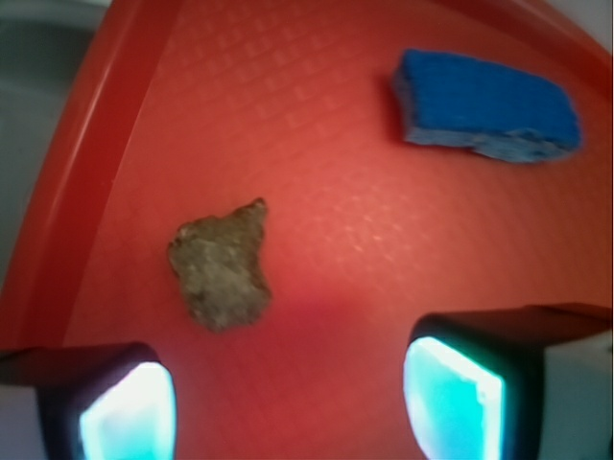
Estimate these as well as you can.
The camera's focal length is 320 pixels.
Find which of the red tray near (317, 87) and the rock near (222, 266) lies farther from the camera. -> The red tray.
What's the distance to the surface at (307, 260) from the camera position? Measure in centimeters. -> 11.1 centimeters.
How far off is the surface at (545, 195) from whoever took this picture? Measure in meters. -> 0.122 meters.
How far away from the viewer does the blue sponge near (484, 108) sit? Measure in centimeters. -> 10.3 centimeters.
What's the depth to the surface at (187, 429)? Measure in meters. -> 0.104 meters.
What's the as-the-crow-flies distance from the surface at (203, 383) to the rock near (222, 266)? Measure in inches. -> 2.0 inches.
